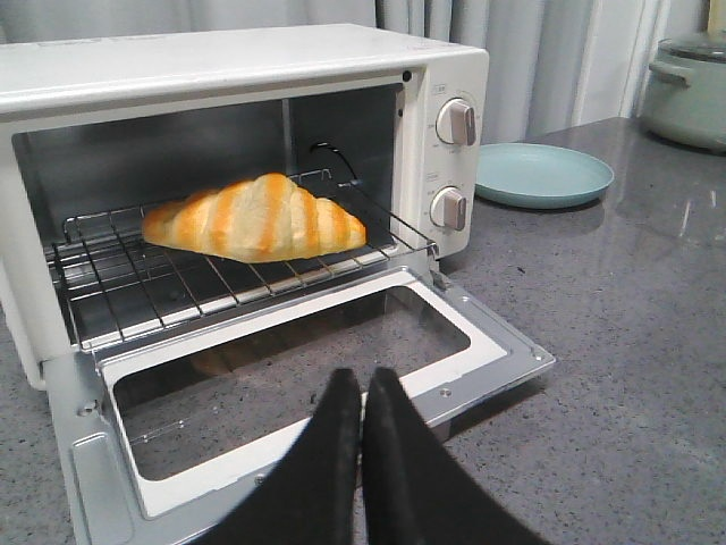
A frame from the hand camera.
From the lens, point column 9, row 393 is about 397 millimeters away.
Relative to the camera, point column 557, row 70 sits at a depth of 945 millimeters.
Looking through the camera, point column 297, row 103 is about 586 millimeters away.
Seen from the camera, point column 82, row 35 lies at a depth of 548 millimeters.
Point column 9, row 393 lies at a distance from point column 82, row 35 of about 345 millimeters.
